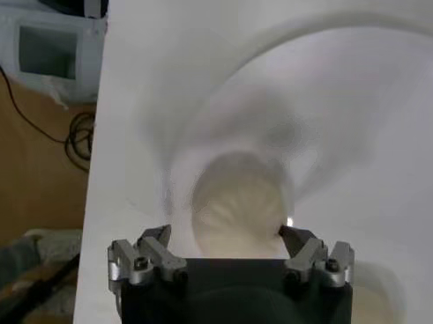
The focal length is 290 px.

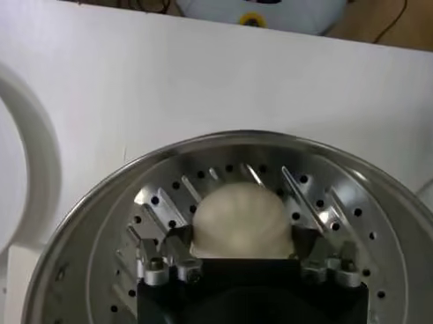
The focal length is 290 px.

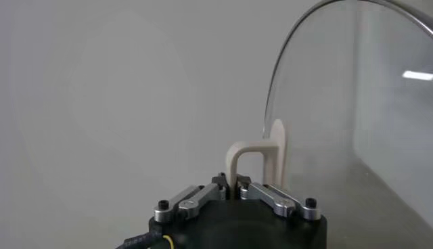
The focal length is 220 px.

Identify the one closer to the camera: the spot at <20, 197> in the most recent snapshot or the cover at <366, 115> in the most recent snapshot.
cover at <366, 115> in the most recent snapshot
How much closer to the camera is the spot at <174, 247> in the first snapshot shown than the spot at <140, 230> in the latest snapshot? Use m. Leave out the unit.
0.525
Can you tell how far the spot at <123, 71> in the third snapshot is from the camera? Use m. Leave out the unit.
0.595
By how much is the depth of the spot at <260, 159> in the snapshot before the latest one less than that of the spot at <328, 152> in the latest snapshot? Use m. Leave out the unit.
0.346
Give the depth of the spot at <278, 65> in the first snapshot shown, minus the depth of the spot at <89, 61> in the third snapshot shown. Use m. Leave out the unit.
-0.364
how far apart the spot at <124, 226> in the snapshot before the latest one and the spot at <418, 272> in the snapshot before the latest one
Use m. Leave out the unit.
0.248
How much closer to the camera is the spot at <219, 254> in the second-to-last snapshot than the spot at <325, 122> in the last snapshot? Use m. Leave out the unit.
0.348
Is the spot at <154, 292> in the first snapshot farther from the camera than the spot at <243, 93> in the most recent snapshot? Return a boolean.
False
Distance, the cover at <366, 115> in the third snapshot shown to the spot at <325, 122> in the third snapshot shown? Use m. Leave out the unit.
0.106
